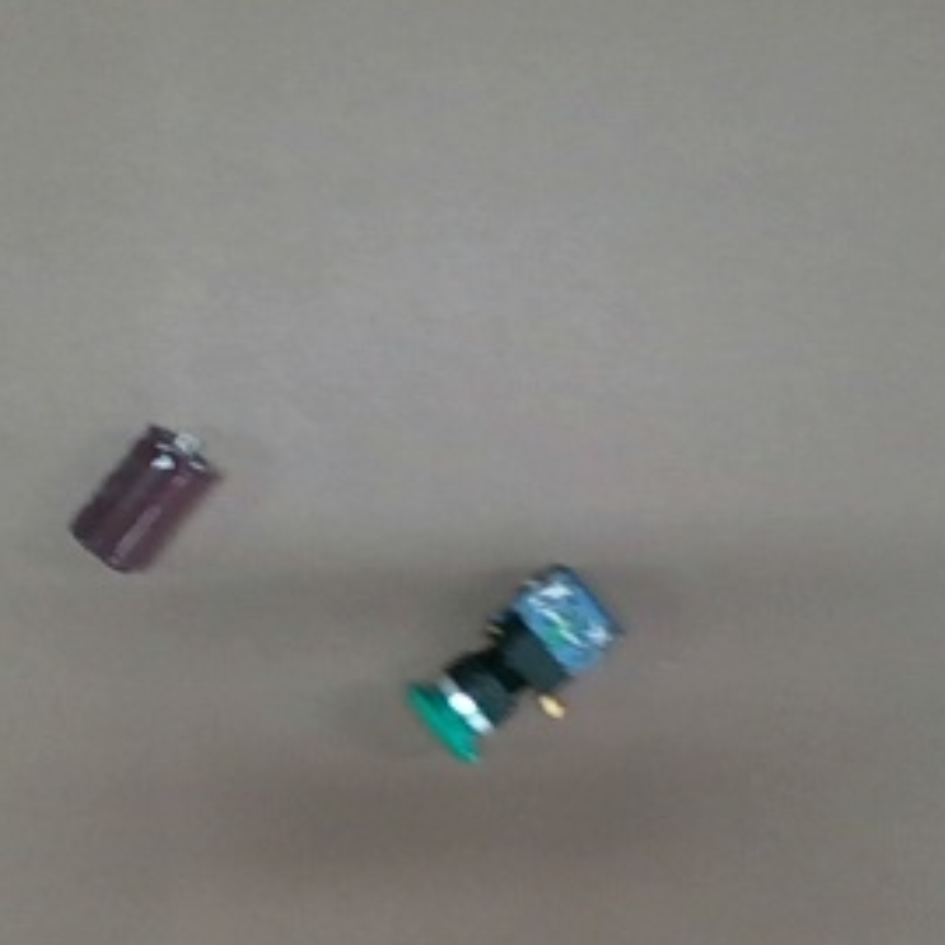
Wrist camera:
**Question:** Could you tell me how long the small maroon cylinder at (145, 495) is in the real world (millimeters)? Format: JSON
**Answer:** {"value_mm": 56}

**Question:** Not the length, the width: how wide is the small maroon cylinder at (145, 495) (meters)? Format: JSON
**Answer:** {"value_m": 0.032}

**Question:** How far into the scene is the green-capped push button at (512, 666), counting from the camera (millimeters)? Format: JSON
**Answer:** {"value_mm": 503}

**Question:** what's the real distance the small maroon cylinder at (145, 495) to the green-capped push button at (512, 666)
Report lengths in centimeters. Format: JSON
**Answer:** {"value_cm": 15.0}

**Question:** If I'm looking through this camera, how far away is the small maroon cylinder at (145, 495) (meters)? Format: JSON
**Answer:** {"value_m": 0.499}

